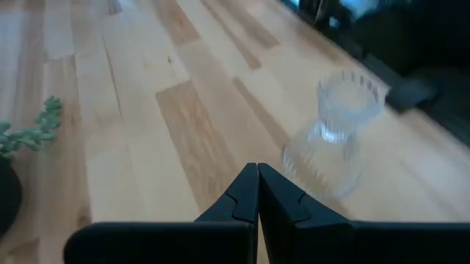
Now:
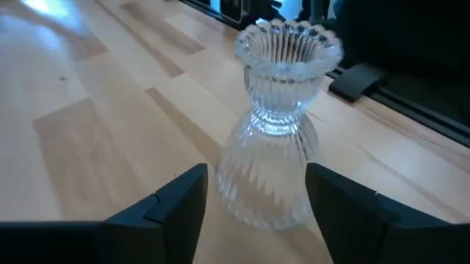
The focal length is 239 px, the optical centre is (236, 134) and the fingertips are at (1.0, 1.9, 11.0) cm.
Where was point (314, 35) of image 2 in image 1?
[370, 87]
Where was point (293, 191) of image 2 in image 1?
[336, 179]
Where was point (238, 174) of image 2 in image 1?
[300, 162]
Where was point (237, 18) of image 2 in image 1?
[313, 18]
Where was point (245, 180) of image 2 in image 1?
[304, 166]
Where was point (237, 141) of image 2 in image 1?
[303, 139]
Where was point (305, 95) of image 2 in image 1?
[356, 126]
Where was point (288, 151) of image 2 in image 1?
[337, 153]
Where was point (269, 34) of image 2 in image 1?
[340, 83]
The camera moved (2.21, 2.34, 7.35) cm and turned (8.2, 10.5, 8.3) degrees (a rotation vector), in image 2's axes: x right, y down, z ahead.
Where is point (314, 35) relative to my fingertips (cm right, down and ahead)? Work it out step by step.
Same point in image 1: (370, 87)
Lens distortion: small
Without the rotation = (370, 87) rotated by (-8.2, -10.5, -8.3) degrees = (310, 110)
Shift in y = 110 - 35 = 75 px
Pixels from centre = 110 - 134 = -24 px
Depth = (focal length * move down - pixels from centre * move ahead) / shift = (239 * 2.34 - (-24) * 7.35) / 75 = (559.26 - (-176.4)) / 75 = 735.66 / 75 = 9.8 cm
Right of the camera = (x - centre x) * depth / focal length = (314 - 236) * 9.8 / 239 = 3.2 cm
Down from the camera = (y - centre y) * depth / focal length = (35 - 134) * 9.8 / 239 = -4.1 cm
Offset = (right, down, depth) - fingertips = (3.2, -4.1, 9.8) - (1.0, 1.9, 11.0) = (2.2, -6.0, -1.2) cm
Between the fingers? no
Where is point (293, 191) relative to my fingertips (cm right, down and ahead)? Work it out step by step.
Same point in image 1: (336, 179)
Lens distortion: small
Without the rotation = (336, 179) rotated by (-8.2, -10.5, -8.3) degrees = (298, 200)
Shift in y = 200 - 191 = 9 px, too small to triangulate
Depth ≈ 13.2 cm
Right of the camera = (x - centre x) * depth / focal length = (293 - 236) * 13.2 / 239 = 3.1 cm
Down from the camera = (y - centre y) * depth / focal length = (191 - 134) * 13.2 / 239 = 3.1 cm
Offset = (right, down, depth) - fingertips = (3.1, 3.1, 13.2) - (1.0, 1.9, 11.0) = (2.1, 1.2, 2.2) cm
Between the fingers? no
